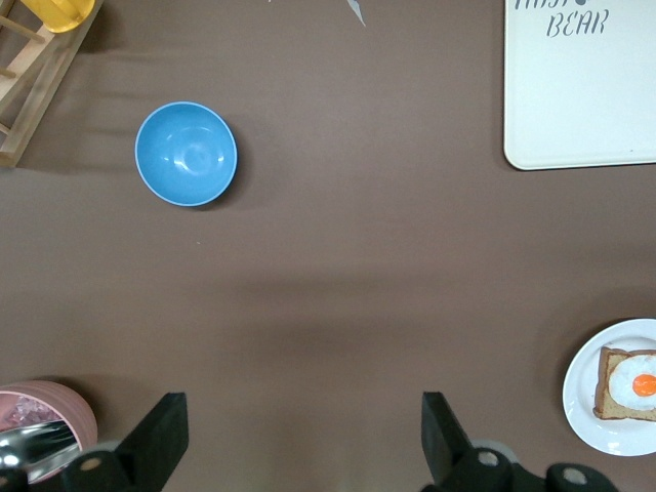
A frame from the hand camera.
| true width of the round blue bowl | 138 millimetres. |
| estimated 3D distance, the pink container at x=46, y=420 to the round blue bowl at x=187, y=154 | 453 millimetres. |
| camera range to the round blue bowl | 562 millimetres. |
